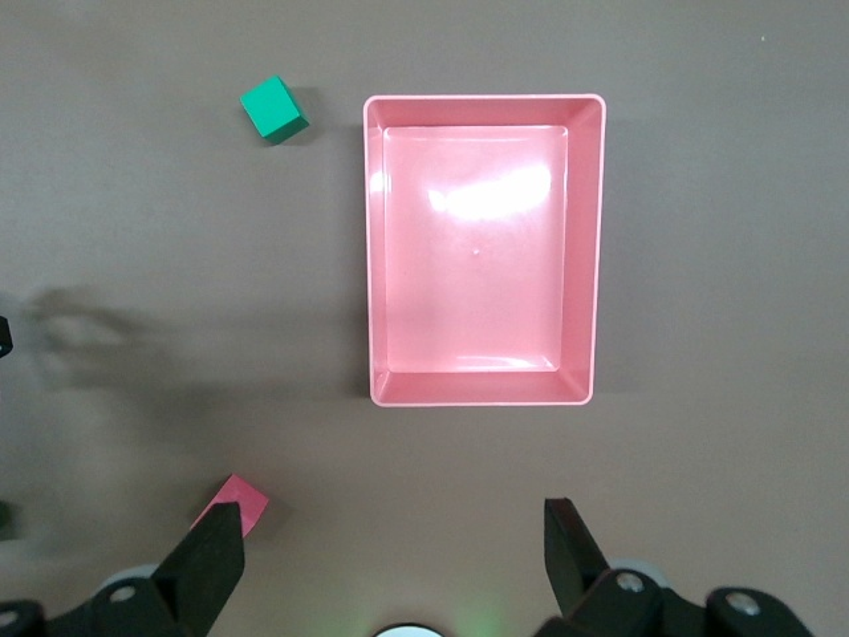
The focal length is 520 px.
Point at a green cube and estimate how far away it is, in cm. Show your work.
Location: (275, 113)
Edge pixels: (253, 124), (294, 99)
Apparent size = √((294 − 253)² + (124 − 99)²) = 48 px
Physical size ≈ 5.2 cm
Depth = focal length × physical size ÷ apparent size = 520 × 5.2 ÷ 48 = 56.3 cm
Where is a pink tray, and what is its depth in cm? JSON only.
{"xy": [484, 182], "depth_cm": 61.1}
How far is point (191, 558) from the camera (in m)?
0.12
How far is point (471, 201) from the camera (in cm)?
61.5
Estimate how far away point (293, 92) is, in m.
0.59
